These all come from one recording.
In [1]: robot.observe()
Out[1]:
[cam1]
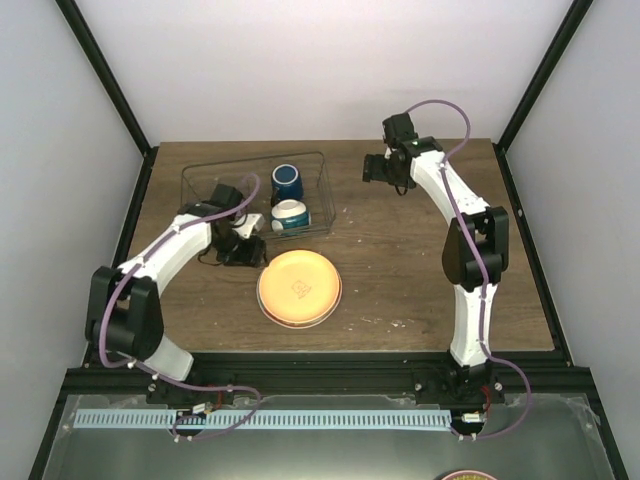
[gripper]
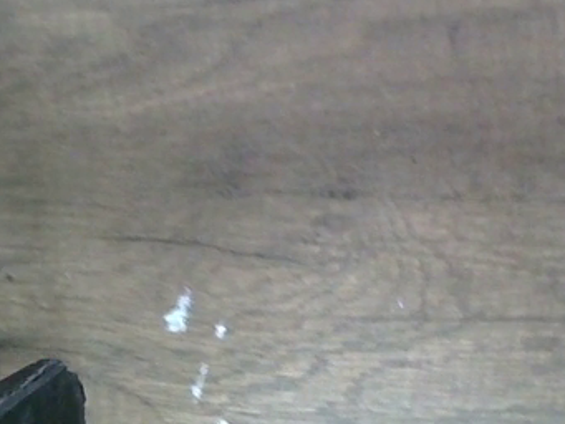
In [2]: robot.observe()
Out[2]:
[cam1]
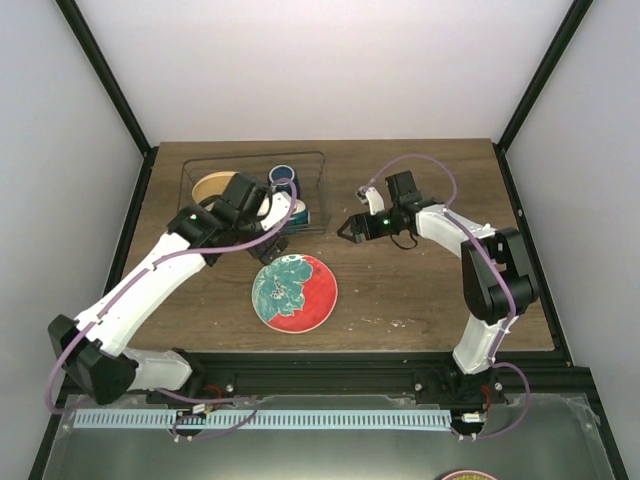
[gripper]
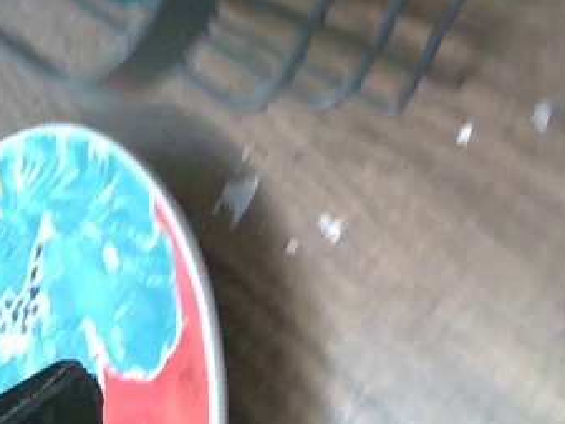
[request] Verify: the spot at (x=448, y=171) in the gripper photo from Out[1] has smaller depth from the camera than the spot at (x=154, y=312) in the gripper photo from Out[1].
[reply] Yep.
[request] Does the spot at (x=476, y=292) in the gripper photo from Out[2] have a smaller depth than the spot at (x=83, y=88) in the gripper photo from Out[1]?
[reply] Yep.
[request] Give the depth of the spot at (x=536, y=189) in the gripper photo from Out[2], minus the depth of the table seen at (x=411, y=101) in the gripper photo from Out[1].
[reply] -5.3 centimeters.
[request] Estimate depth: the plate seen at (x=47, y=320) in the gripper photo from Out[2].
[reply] 28.2 centimeters.
